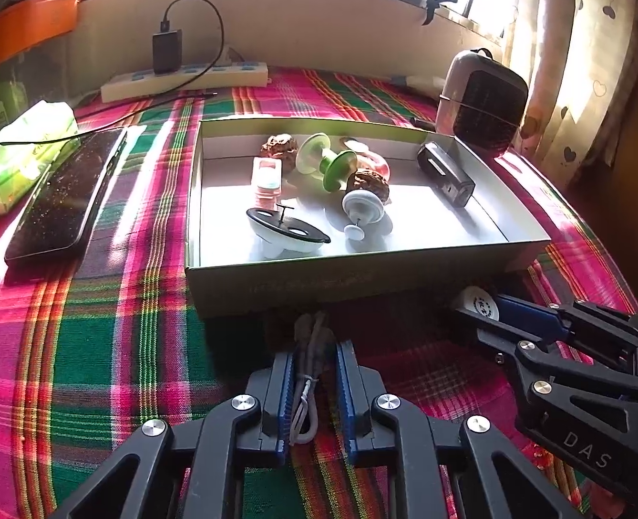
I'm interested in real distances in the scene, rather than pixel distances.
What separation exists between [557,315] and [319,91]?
41.4cm

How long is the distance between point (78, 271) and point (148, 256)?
0.048m

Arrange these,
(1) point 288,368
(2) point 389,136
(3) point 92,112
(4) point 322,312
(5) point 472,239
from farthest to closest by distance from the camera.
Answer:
(3) point 92,112 > (2) point 389,136 > (5) point 472,239 > (4) point 322,312 > (1) point 288,368

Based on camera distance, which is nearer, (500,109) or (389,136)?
(389,136)

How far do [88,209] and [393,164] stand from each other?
0.253 m

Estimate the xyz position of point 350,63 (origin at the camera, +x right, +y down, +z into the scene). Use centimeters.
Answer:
(6.5, -39.6, 49.7)

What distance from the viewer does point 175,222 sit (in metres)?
0.168

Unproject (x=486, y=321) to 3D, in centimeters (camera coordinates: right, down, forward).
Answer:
(7.8, 2.8, 11.9)

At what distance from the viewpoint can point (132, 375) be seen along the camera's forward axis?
0.106 m

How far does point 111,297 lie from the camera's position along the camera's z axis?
0.418ft

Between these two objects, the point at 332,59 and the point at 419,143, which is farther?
the point at 332,59

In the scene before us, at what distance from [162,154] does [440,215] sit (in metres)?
0.237

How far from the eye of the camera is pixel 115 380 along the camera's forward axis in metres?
0.102

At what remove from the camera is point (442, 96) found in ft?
1.003

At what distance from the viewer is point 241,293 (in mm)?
122

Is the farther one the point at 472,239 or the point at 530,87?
the point at 530,87

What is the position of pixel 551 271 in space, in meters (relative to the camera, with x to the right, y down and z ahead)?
(0.218, 0.009, 0.212)

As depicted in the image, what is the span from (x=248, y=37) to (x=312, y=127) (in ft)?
1.223

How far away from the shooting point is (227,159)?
216 millimetres

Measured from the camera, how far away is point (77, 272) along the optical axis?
13.1cm

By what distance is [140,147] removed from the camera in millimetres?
222

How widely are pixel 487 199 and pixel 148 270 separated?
273 mm

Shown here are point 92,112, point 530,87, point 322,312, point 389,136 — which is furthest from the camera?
point 530,87
